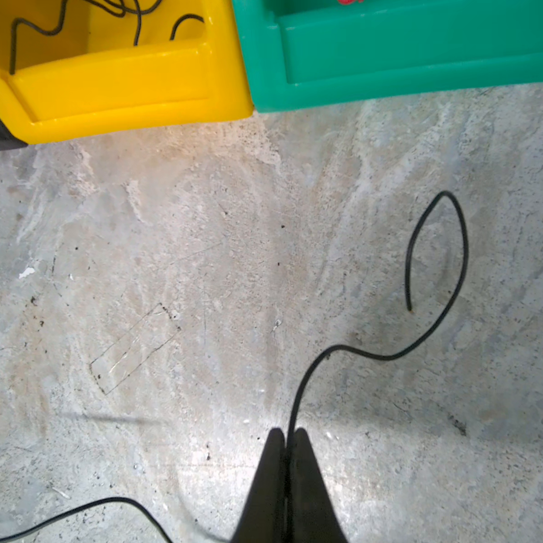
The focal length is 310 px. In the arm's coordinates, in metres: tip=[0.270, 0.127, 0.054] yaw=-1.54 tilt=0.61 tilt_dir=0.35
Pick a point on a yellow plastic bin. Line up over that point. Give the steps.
Yellow plastic bin: pixel (89, 84)
Going straight down, the gripper lands at: (304, 396)
Error right in the picture ~ -0.085 m
Error up in the picture ~ 0.127 m
Picture right, in the arm's axes = (cos(yaw), sin(yaw)) = (cos(-1.54), sin(-1.54)) = (0.031, -1.000)
Picture up, in the arm's axes = (-sin(yaw), cos(yaw)) = (1.000, 0.031)
Move = error right * picture right + error up * picture up = -0.085 * (0.031, -1.000) + 0.127 * (1.000, 0.031) = (0.124, 0.089) m
New position = tip + move = (0.270, 0.127) + (0.124, 0.089) = (0.394, 0.216) m
Distance to move = sqrt(0.124**2 + 0.089**2) = 0.153 m
Lined up to begin with (within 0.02 m)? 0.153 >= 0.02, so no
